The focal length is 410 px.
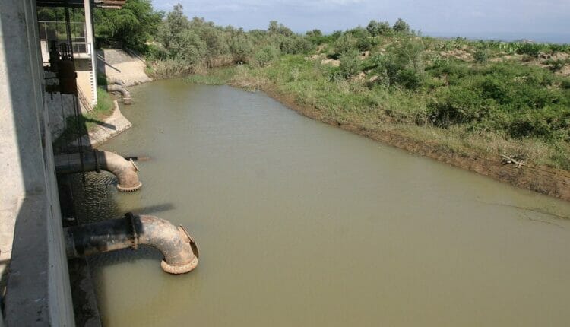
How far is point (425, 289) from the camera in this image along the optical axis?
732 centimetres

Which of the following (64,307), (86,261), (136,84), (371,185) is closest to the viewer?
(64,307)

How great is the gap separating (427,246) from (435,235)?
2.05ft

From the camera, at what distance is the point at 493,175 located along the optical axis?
12805 mm

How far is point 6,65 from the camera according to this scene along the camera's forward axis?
121 inches

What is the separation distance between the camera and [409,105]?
1853cm

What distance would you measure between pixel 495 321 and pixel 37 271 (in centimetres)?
673

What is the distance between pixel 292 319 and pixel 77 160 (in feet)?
19.5

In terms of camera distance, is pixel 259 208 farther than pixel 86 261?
Yes

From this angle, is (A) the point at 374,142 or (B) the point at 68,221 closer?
(B) the point at 68,221

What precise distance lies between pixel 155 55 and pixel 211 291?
2953 centimetres

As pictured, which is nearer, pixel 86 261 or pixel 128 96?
pixel 86 261

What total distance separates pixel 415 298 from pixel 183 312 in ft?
12.7

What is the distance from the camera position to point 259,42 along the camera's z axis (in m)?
47.4

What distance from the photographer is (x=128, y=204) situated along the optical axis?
9.53 m

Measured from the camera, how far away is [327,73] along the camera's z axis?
27.9 metres

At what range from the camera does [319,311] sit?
6.62 m

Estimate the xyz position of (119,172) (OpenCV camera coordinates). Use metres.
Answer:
(-3.91, 0.21, 9.76)

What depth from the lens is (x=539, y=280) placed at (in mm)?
7816

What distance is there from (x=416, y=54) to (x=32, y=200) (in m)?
21.4

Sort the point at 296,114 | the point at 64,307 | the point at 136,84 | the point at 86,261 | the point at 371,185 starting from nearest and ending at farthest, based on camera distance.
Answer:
the point at 64,307, the point at 86,261, the point at 371,185, the point at 296,114, the point at 136,84

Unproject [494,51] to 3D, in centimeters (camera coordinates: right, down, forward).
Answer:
(1452, -777, 2862)

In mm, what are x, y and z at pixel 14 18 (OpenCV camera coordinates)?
(-2018, -1081, 3082)
